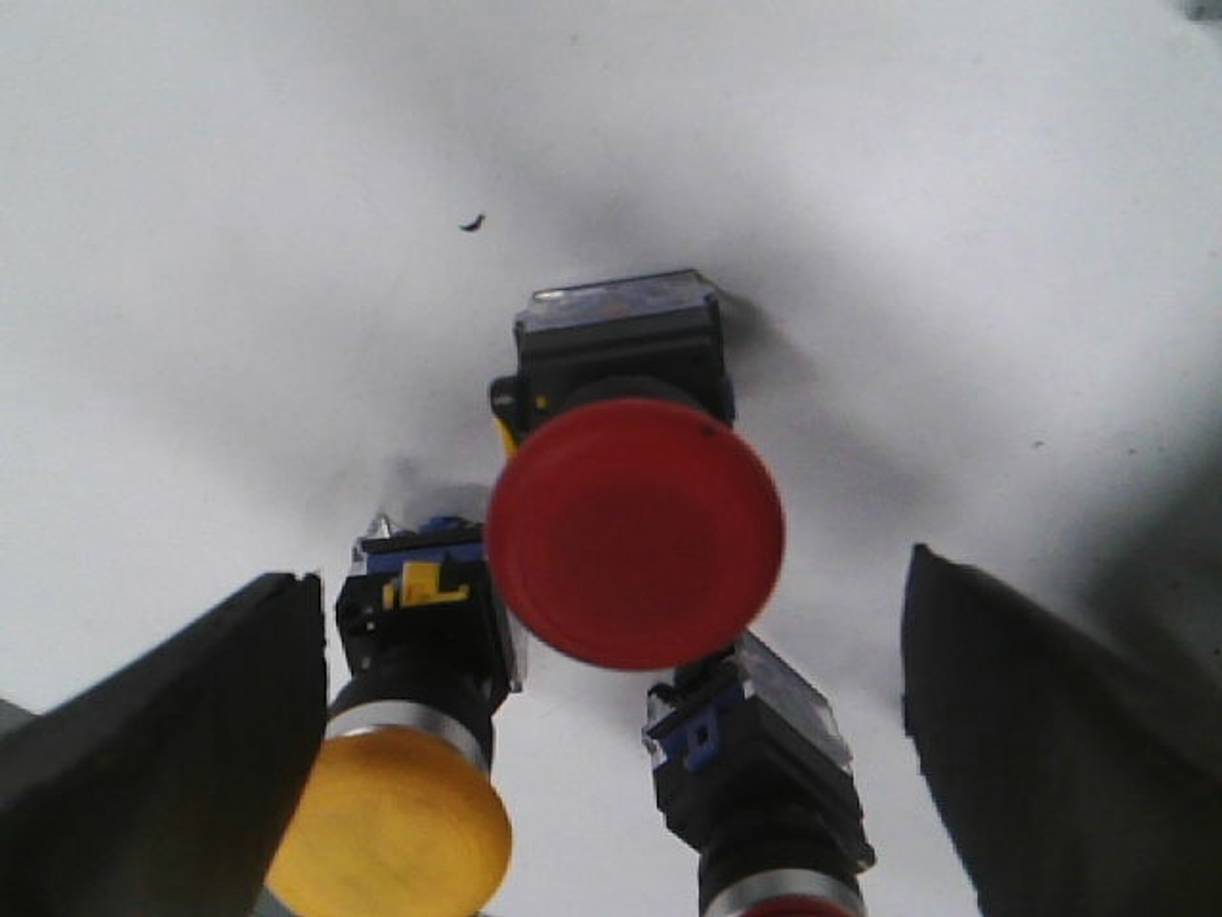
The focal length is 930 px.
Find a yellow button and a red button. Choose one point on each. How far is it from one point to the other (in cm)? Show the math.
Yellow button: pixel (396, 831), depth ≈ 13.6 cm
Red button: pixel (638, 524), depth ≈ 11.8 cm
Offset across the image ≈ 5.8 cm
Depth offset = 13.6 - 11.8 = 1.8 cm
Total distance = √(offset across the image² + depth offset²) = √(5.8² + 1.8²) = 6.1 cm
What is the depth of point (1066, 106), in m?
0.17
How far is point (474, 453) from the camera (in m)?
0.20
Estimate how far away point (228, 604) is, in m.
0.10
